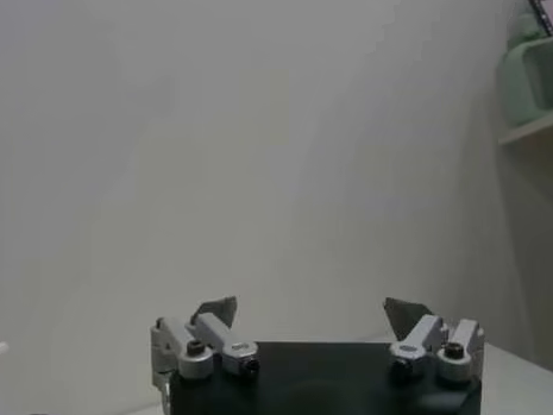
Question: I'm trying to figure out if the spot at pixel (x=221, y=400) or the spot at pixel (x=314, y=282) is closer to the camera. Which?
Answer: spot at pixel (x=221, y=400)

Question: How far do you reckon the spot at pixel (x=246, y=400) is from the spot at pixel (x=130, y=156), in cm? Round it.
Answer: 61

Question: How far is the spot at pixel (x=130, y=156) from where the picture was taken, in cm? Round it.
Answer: 67

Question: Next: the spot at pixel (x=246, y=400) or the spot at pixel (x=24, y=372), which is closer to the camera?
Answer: spot at pixel (x=246, y=400)

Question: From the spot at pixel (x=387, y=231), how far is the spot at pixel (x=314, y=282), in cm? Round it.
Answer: 16

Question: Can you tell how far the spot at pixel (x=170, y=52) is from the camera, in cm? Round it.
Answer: 68

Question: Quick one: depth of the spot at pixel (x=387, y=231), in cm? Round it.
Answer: 68

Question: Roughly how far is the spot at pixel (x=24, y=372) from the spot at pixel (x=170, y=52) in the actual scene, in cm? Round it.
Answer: 58

